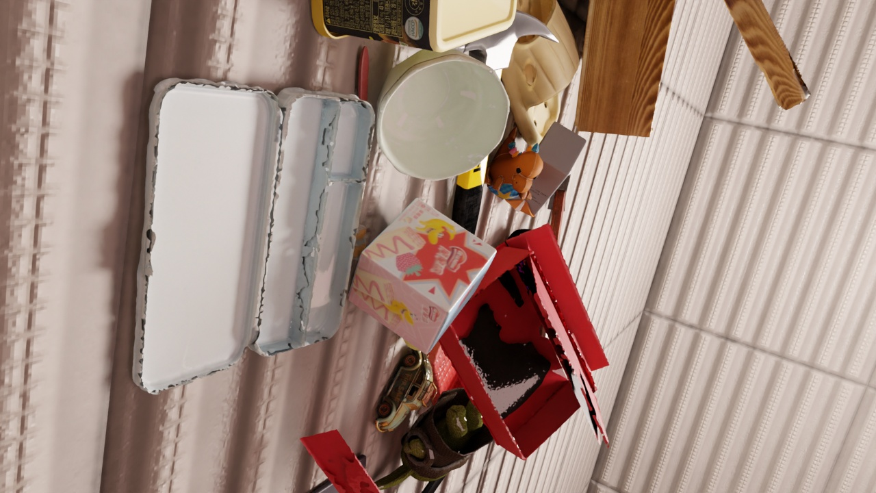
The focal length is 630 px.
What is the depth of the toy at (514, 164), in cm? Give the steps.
Edge pixels: (536, 143), (504, 199)
Physical size ≈ 7.8 cm
Size in the image = sqrt((536 - 504)^2 + (199 - 143)^2) = 64 px
Depth = focal length * physical size / size in the image = 630 * 7.8 / 64 = 76.8 cm
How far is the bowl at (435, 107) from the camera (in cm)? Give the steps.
Edge pixels: (377, 113), (509, 113)
Physical size ≈ 11.6 cm
Size in the image = 509 - 377 = 132 px
Depth = focal length * physical size / size in the image = 630 * 11.6 / 132 = 55.4 cm
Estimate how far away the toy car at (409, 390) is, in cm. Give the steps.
Edge pixels: (426, 354), (384, 432)
Physical size ≈ 10.4 cm
Size in the image = sqrt((426 - 384)^2 + (432 - 354)^2) = 89 px
Depth = focal length * physical size / size in the image = 630 * 10.4 / 89 = 73.6 cm
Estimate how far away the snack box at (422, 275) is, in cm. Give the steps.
Edge pixels: (455, 222), (379, 323)
Physical size ≈ 11.7 cm
Size in the image = sqrt((455 - 379)^2 + (323 - 222)^2) = 126 px
Depth = focal length * physical size / size in the image = 630 * 11.7 / 126 = 58.5 cm
